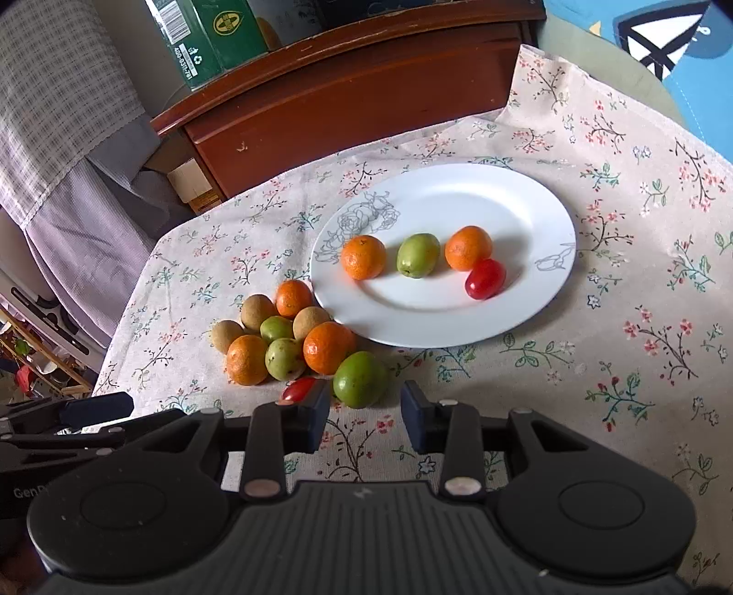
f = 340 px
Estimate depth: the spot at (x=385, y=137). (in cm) roughly 38.9 centimeters
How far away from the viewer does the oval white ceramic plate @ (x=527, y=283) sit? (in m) roughly 0.198 meters
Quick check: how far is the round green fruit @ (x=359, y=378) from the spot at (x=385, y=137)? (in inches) roughly 12.9 inches
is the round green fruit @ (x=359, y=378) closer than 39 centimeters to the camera yes
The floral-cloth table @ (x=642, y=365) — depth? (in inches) roughly 5.7 inches
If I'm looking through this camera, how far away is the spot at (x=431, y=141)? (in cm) roughly 37.5 centimeters
